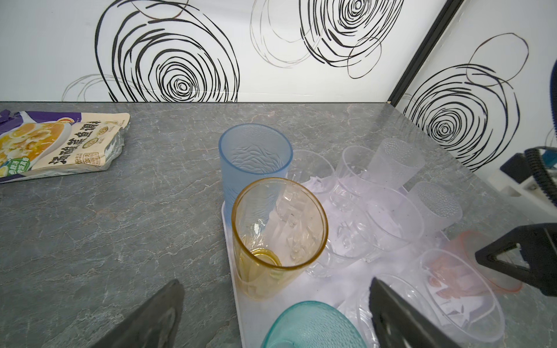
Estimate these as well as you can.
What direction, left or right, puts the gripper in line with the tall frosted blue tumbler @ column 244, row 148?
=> left
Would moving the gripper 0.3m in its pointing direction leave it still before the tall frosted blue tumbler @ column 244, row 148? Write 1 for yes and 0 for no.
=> 0
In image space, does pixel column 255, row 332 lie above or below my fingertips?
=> below
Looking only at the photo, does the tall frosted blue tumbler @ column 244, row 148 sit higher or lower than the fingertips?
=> higher
